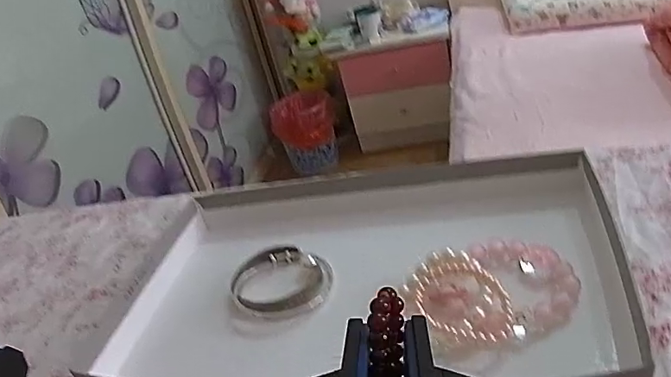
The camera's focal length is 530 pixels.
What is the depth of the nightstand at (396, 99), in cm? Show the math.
Physical size ≈ 46.9 cm
Edge pixels: (385, 32), (404, 146)
Size in pixels = √((404 - 385)² + (146 - 32)²) = 116 px
Depth = focal length · physical size / size in pixels = 530 · 46.9 / 116 = 214.3 cm
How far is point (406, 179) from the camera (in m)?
0.41
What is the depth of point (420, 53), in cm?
196.5
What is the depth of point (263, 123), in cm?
234.1
